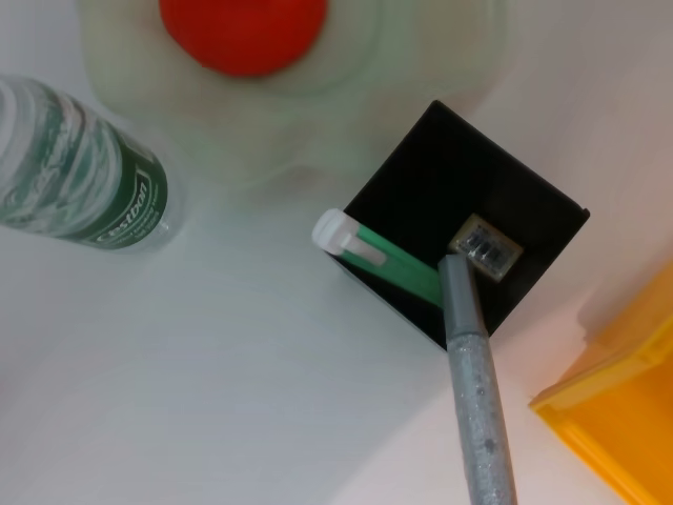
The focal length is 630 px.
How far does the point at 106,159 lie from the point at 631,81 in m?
0.267

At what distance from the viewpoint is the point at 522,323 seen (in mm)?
332

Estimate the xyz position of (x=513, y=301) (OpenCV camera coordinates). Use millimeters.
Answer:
(63, 18, 237)

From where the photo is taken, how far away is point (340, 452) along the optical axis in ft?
1.094

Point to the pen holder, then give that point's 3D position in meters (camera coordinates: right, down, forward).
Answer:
[526, 188], at (0.069, -0.025, 0.242)

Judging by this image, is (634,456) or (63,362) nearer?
(634,456)

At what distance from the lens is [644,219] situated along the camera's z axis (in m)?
0.333

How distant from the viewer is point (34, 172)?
23.3 cm

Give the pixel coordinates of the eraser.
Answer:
(485, 245)

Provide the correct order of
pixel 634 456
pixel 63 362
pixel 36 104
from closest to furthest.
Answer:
pixel 36 104 < pixel 634 456 < pixel 63 362

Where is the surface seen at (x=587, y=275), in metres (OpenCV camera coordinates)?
(0.126, 0.011, 0.332)

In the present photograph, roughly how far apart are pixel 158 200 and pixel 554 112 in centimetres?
21.2

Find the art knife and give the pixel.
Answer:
(475, 383)

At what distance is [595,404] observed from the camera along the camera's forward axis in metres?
0.321

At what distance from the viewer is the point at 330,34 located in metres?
0.356

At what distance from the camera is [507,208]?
0.927 ft

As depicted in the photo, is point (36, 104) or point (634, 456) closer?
point (36, 104)

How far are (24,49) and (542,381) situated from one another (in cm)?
34.7

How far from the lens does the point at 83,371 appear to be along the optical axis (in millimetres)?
352

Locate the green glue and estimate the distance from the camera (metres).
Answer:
(383, 261), 0.253 metres

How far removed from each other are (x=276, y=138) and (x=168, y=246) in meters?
0.085
